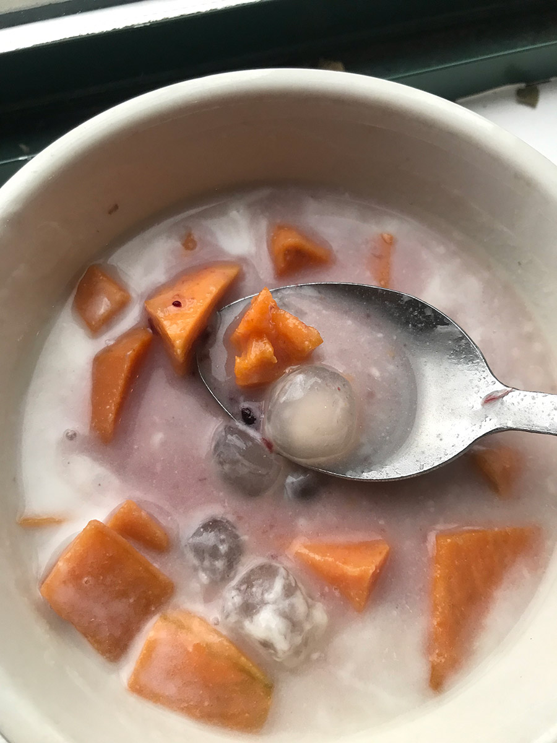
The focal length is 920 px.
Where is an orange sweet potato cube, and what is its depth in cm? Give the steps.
Location: (468, 589)
Opposite edges: (429, 684), (494, 530)
Size in the image = √((494 - 429)² + (684 - 530)²) = 167 px
Physical size ≈ 3.4 cm
Depth = focal length · physical size / size in the image = 920 · 3.4 / 167 = 18.7 cm
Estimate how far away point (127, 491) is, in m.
0.191
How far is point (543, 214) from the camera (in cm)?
18.5
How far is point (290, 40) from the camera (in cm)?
22.0
